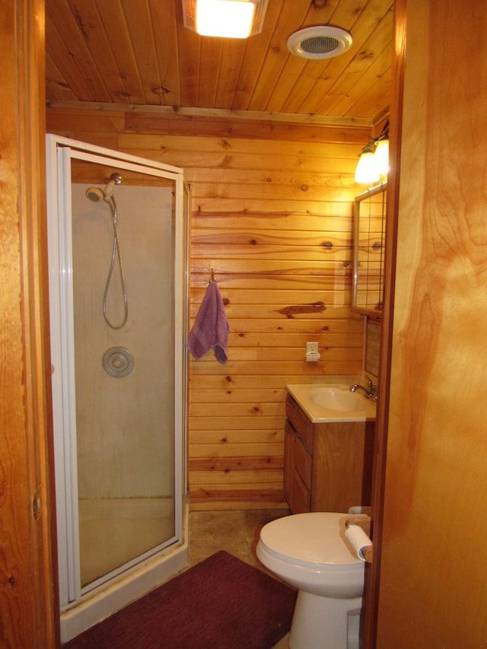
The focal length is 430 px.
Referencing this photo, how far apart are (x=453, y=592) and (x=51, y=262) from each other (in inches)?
63.2

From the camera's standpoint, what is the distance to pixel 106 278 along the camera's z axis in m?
2.27

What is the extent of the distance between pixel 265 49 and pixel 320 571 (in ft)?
7.00

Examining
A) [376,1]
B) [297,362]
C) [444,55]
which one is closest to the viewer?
[444,55]

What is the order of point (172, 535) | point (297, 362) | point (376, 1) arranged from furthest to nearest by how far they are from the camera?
point (297, 362), point (172, 535), point (376, 1)

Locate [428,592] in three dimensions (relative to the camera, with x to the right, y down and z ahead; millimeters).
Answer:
(349, 504, 801)

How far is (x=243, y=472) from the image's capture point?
9.25 feet

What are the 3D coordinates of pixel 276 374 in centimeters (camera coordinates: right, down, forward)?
(22, 33, 277)

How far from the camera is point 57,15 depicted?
1.66 meters

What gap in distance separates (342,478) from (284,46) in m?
2.07

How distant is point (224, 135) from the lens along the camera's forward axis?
8.53 feet

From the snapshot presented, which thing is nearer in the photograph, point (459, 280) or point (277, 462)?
point (459, 280)

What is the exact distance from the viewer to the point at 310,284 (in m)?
2.74

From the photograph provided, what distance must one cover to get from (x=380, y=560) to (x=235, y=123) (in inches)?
96.1

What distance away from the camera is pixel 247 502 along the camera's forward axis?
2838mm

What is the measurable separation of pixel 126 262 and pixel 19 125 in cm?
155

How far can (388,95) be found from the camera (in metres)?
2.35

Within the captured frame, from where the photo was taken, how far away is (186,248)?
2.59 meters

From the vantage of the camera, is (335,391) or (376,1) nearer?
(376,1)

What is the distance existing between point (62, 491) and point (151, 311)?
0.99m

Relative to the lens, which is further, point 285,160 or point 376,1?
point 285,160

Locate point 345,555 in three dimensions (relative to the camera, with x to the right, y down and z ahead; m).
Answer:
(0.38, 0.86, 1.58)

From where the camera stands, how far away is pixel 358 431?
218cm
